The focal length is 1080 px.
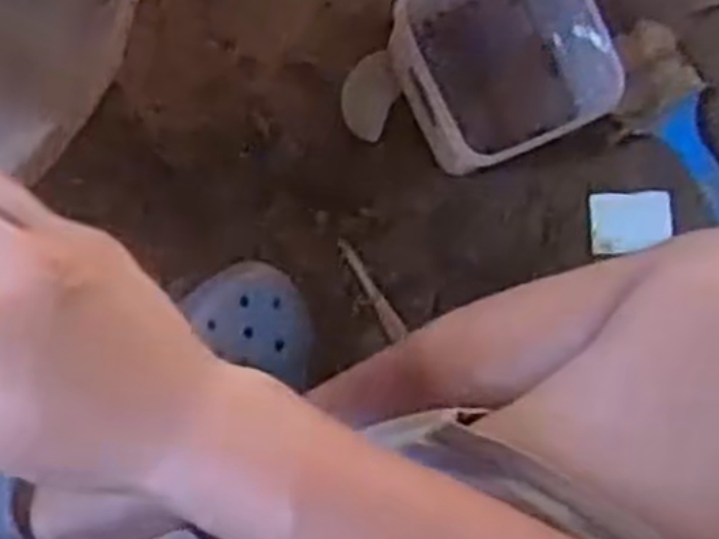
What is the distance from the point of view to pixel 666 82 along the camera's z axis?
0.804 meters

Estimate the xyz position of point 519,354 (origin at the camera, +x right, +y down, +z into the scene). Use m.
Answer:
(0.080, 0.043, 0.541)

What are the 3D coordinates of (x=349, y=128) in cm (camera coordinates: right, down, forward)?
(-0.7, -10.3, 80.1)

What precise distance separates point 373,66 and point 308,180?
99 mm

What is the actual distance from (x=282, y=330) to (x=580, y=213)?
0.249 metres

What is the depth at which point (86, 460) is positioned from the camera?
0.374 meters

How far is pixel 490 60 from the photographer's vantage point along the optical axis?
80.4 centimetres

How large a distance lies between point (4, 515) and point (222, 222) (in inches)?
10.91

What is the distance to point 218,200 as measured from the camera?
2.649ft

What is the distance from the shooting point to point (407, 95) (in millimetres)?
803

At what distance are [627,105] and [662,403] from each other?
13.76 inches

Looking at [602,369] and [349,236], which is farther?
[349,236]

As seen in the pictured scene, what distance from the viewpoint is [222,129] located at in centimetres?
80.3

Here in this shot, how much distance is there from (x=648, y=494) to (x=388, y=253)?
339 millimetres

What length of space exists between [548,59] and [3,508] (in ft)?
1.556

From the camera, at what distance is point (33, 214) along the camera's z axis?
40.2cm

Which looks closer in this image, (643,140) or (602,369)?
(602,369)

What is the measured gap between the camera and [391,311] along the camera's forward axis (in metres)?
0.811

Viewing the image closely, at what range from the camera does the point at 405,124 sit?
0.797m

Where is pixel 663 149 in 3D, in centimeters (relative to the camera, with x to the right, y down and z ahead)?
(22.7, -8.9, 80.6)
